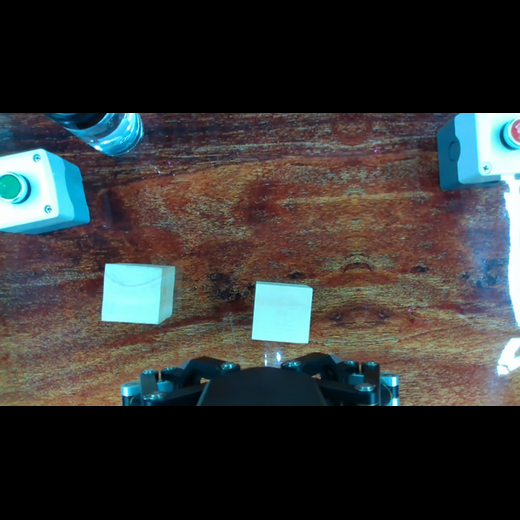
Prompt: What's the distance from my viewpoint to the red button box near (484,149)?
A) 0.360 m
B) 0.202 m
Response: A) 0.360 m

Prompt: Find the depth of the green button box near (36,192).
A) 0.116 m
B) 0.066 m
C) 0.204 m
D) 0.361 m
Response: D) 0.361 m

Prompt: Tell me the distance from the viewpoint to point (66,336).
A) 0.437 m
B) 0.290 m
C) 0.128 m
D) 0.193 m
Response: A) 0.437 m

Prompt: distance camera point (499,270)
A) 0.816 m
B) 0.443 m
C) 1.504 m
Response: B) 0.443 m

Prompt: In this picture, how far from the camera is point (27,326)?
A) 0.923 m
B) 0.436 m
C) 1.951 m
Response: B) 0.436 m

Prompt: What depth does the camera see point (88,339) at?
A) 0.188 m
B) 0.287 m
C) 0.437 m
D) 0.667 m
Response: C) 0.437 m

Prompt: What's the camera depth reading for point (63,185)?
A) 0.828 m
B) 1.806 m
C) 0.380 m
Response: C) 0.380 m

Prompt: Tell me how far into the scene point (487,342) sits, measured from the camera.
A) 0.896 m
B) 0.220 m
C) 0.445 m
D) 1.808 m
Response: C) 0.445 m

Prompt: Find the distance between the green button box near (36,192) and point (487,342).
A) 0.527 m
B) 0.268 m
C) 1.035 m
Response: A) 0.527 m

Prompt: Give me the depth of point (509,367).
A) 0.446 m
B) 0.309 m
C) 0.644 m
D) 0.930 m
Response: A) 0.446 m

